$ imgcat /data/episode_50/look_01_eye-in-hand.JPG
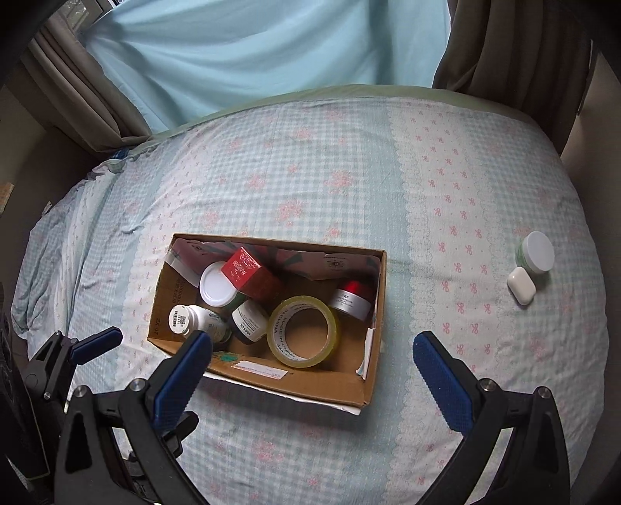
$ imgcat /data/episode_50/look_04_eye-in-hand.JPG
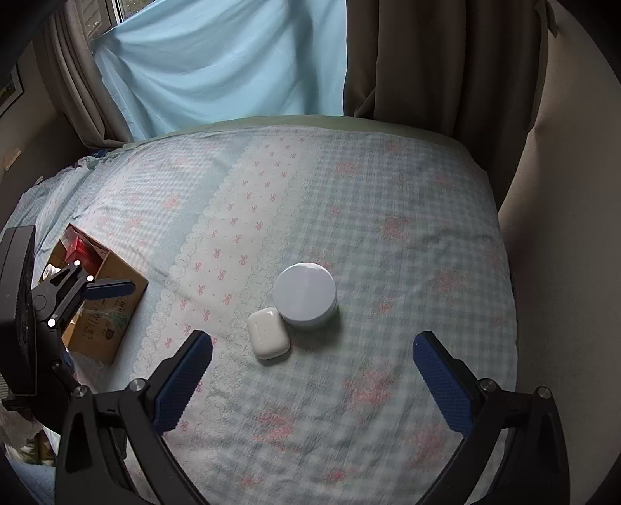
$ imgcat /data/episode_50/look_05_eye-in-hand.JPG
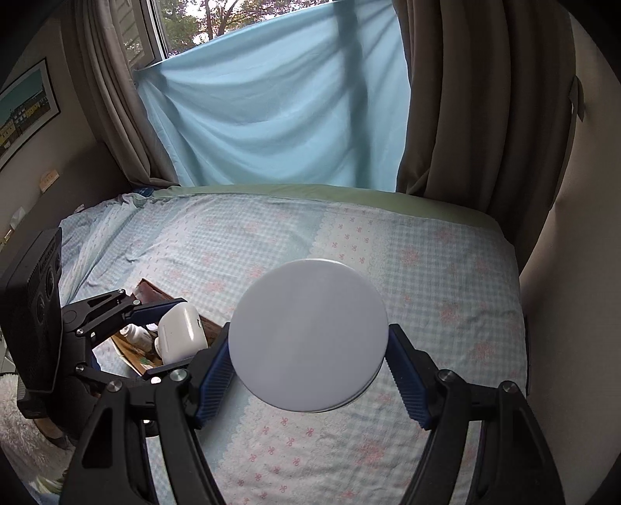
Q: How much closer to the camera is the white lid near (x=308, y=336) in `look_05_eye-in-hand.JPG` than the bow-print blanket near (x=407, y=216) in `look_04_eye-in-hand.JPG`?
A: 23.6 centimetres.
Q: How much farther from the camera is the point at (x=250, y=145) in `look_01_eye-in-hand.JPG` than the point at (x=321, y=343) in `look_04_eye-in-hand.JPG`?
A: 23.9 centimetres.
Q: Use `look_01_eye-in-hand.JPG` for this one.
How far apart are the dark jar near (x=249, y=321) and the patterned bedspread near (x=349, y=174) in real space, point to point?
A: ~29.9 centimetres.
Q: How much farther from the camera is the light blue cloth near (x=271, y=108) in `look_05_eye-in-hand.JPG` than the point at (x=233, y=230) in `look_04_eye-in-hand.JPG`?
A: 41.1 centimetres.
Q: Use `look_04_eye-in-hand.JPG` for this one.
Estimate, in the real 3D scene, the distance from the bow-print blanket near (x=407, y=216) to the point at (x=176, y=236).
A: ~38.4 centimetres.
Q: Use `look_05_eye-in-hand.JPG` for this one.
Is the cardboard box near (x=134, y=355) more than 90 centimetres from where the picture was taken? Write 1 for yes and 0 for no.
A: 0
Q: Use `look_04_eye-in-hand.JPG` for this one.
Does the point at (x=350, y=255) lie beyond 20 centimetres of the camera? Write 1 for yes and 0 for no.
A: 1
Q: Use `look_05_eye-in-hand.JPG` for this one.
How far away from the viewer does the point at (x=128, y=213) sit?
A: ~89.9 centimetres.
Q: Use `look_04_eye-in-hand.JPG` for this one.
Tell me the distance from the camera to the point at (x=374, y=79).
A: ~42.6 centimetres.
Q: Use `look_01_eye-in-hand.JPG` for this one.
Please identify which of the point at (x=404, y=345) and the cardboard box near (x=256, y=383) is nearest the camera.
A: The cardboard box near (x=256, y=383).
